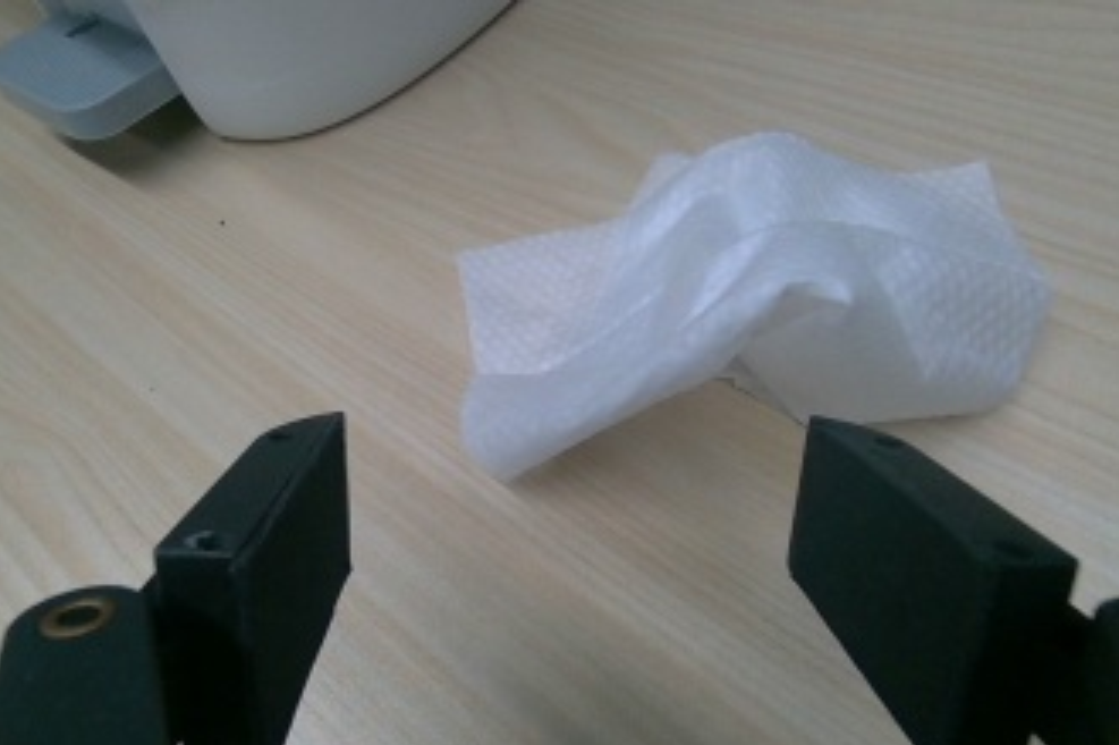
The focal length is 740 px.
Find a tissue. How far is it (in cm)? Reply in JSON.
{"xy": [766, 290], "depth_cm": 11.5}
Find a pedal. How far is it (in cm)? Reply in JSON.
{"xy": [86, 79], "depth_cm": 22.6}
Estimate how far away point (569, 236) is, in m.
0.198
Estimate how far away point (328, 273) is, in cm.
20.6
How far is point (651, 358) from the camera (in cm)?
12.6
